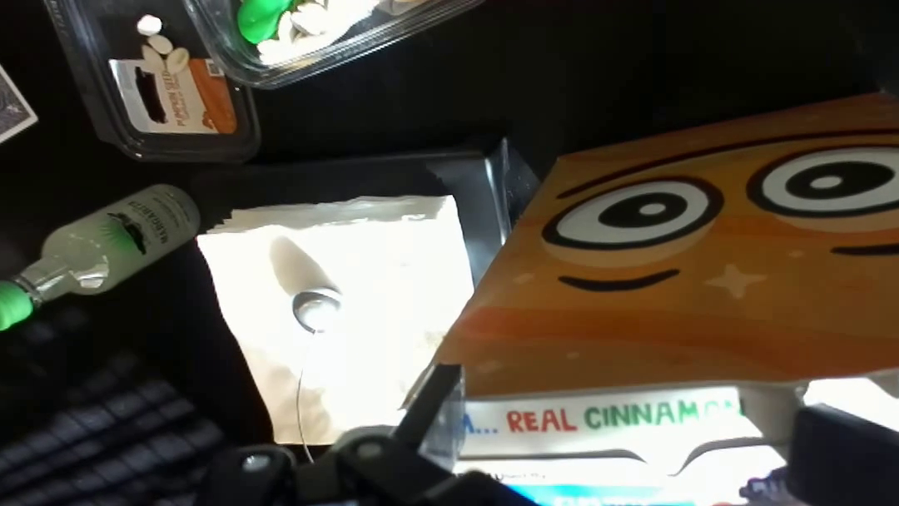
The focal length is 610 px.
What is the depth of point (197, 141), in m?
0.450
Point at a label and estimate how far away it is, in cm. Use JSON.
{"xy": [178, 102], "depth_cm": 43.8}
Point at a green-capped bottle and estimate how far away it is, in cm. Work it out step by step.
Position in the image: (104, 246)
Opposite edges: (67, 224), (98, 293)
Size in the image = sqrt((98 - 67)**2 + (293 - 224)**2) = 76 px
Actual size ~ 4.9 cm
Distance from the camera = focal length * actual size / size in the image = 610 * 4.9 / 76 = 39.3 cm
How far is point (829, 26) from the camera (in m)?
0.342
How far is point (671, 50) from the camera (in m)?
0.363
